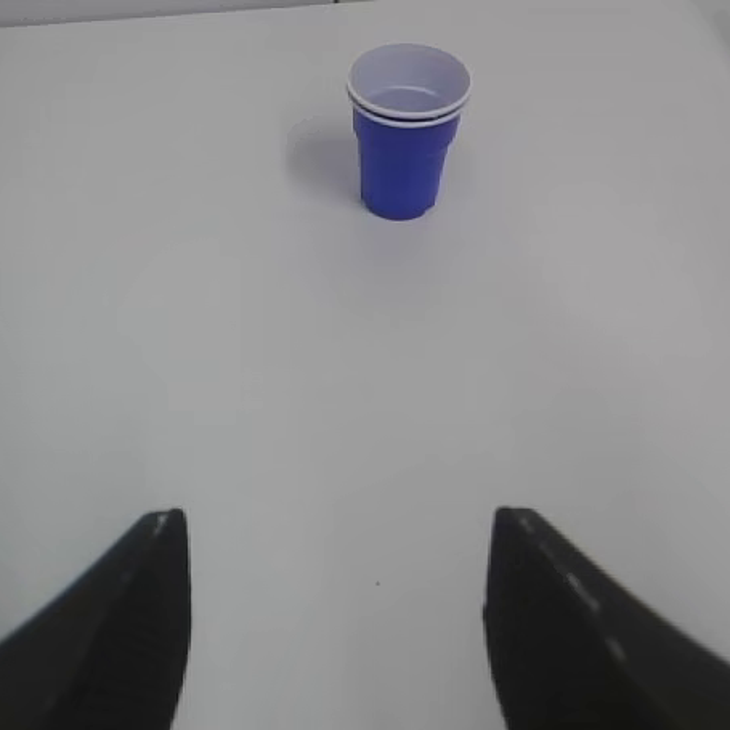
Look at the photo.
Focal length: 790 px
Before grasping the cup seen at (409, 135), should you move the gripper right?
Yes.
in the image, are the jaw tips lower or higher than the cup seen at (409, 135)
Lower.
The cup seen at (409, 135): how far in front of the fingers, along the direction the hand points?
356 mm.
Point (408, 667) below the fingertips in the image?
Yes.
